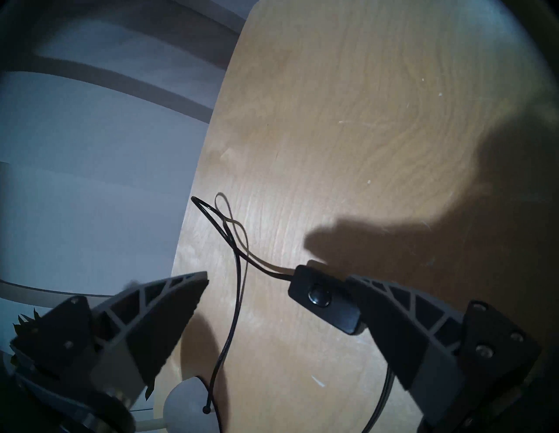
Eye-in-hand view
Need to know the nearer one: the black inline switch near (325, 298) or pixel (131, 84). The black inline switch near (325, 298).
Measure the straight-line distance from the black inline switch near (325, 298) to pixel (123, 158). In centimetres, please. Approximately 145.3 cm.
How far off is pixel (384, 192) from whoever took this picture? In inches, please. Approximately 5.0 in.
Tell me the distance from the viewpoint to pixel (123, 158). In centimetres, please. Approximately 116.5 cm.
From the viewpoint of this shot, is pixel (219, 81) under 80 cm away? No.
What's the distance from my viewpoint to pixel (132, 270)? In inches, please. Approximately 55.3 in.
